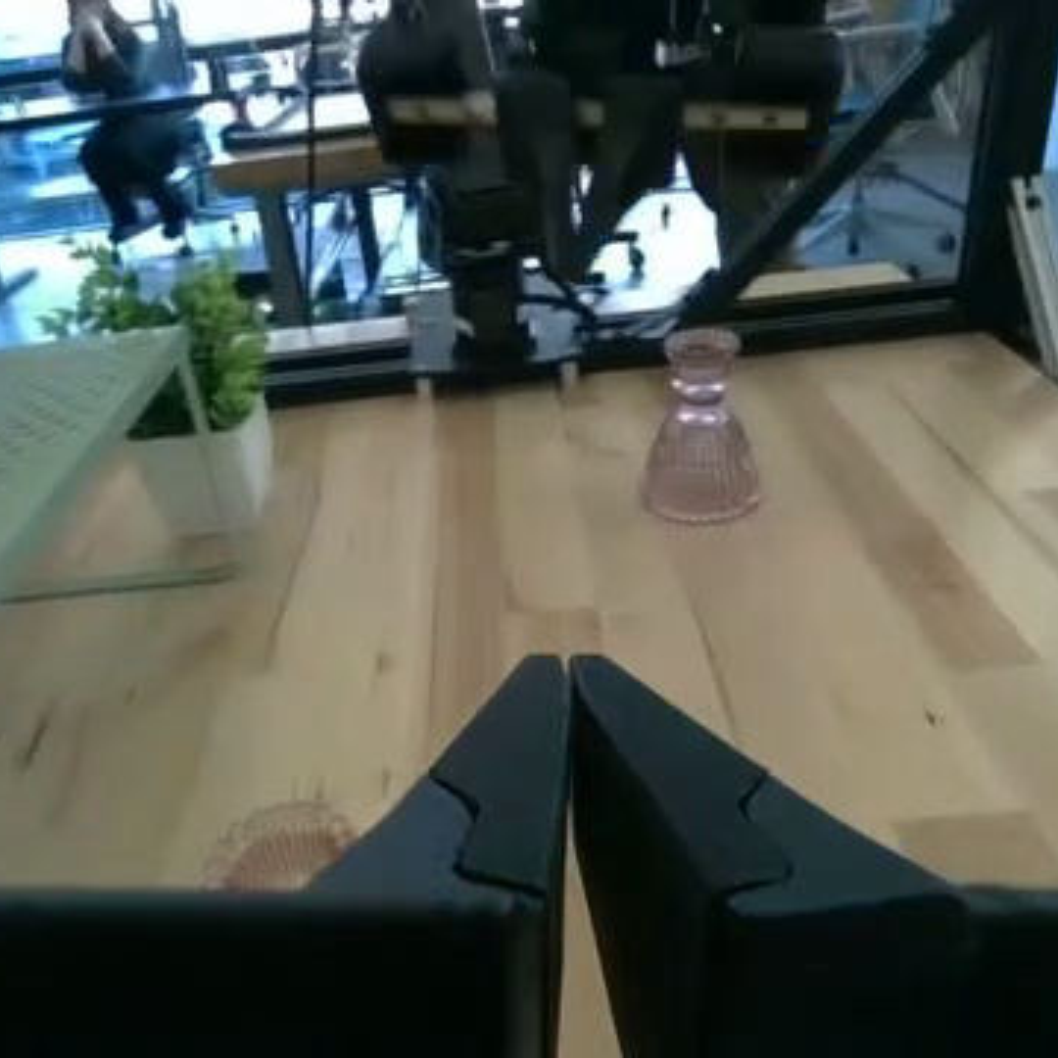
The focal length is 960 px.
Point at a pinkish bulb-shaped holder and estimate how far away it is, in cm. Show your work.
Position in the image: (700, 465)
Edge pixels: (702, 330), (702, 521)
Apparent span = 521 - 330 = 191 px
True span ~ 10.3 cm
Depth = focal length * true span / apparent span = 960 * 10.3 / 191 = 51.8 cm
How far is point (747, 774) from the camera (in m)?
0.074
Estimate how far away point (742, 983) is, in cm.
5.3
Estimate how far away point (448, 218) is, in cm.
64.3
